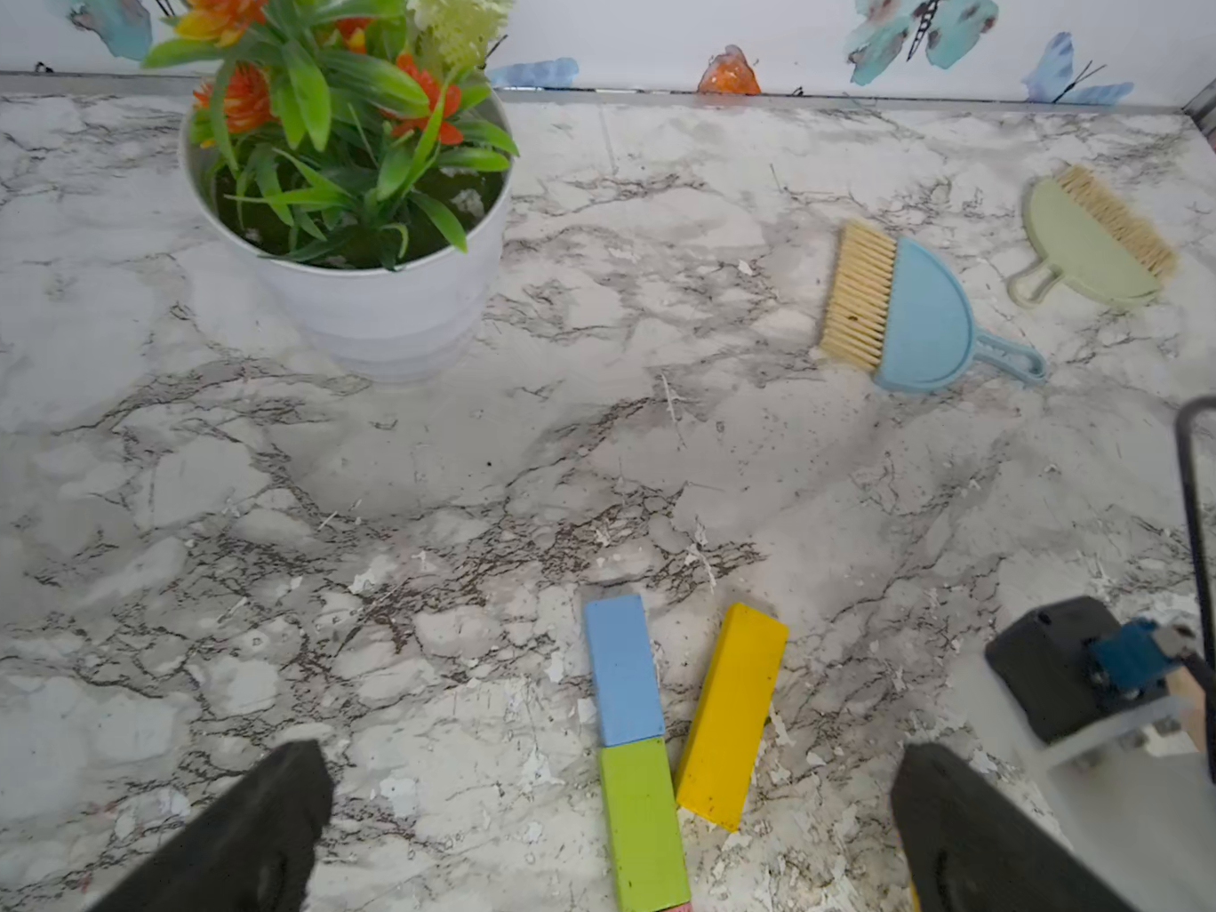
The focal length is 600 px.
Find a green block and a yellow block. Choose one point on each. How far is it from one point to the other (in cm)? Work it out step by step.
Green block: at (648, 860), depth ≈ 25.1 cm
Yellow block: at (725, 738), depth ≈ 27.5 cm
Offset in the image plane ≈ 5.2 cm
Depth offset = 27.5 − 25.1 = 2.4 cm
Distance = √(offset in the image plane² + depth offset²) = √(5.2² + 2.4²) = 5.7 cm
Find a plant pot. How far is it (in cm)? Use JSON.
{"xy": [394, 323], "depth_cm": 25.2}
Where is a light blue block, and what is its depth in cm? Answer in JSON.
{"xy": [625, 675], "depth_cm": 27.8}
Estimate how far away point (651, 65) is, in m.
0.463
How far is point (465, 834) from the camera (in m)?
0.257
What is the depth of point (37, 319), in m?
0.309
